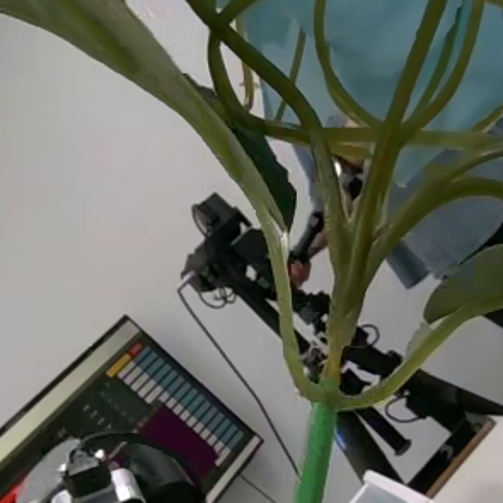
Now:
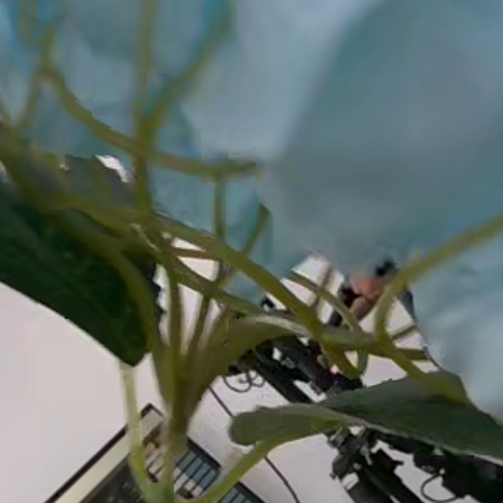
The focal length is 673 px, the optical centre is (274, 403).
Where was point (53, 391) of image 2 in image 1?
[28, 298]
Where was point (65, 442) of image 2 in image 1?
[41, 350]
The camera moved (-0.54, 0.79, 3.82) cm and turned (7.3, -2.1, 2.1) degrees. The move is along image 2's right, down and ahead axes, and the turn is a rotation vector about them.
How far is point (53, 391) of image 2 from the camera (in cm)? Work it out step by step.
Match in image 1: (28, 298)
Lens distortion: small
With the camera's turn undone = (28, 298) rotated by (-7.3, 2.1, -2.1) degrees = (56, 394)
Shift in x = 56 - 53 = 3 px, too small to triangulate
Estimated depth: about 220.6 cm
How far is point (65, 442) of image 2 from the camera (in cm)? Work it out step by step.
Match in image 1: (41, 350)
Lens distortion: small
With the camera's turn undone = (41, 350) rotated by (-7.3, 2.1, -2.1) degrees = (68, 444)
Shift in x = 68 - 65 = 3 px, too small to triangulate
Estimated depth: about 218.8 cm
